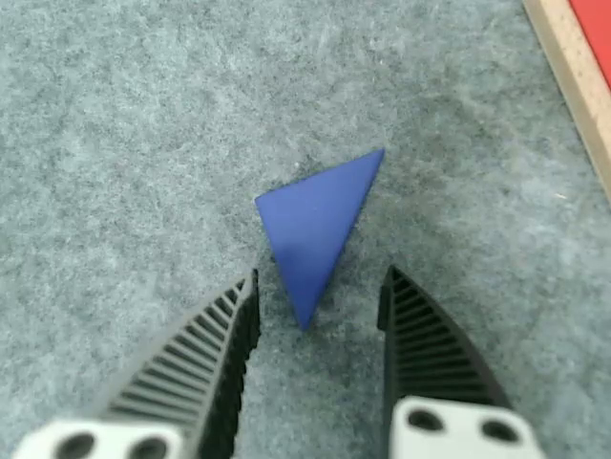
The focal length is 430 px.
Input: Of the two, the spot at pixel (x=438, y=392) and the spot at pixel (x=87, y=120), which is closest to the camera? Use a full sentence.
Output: When the spot at pixel (x=438, y=392) and the spot at pixel (x=87, y=120) are compared by distance to the camera, the closer is the spot at pixel (x=438, y=392).
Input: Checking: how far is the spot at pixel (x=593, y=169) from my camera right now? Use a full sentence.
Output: Looking through the camera, the spot at pixel (x=593, y=169) is about 5.3in away.
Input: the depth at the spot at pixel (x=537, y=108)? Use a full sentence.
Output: The z-distance from the camera to the spot at pixel (x=537, y=108) is 5.4in.
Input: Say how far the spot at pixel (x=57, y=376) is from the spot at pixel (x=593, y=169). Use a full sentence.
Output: The spot at pixel (x=57, y=376) and the spot at pixel (x=593, y=169) sit about 6.8in from each other.
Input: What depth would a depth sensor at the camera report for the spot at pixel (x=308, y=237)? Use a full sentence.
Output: By my estimate, the spot at pixel (x=308, y=237) is 5.0in from the camera.
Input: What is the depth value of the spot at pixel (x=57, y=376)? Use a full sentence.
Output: Relative to the camera, the spot at pixel (x=57, y=376) sits at a depth of 5.1in.
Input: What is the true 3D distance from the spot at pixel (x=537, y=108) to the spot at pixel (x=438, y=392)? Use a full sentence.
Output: As the crow flies, the spot at pixel (x=537, y=108) to the spot at pixel (x=438, y=392) is 3.9in.
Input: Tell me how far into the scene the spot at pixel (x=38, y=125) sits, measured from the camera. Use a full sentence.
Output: The range from the camera to the spot at pixel (x=38, y=125) is 5.4in.
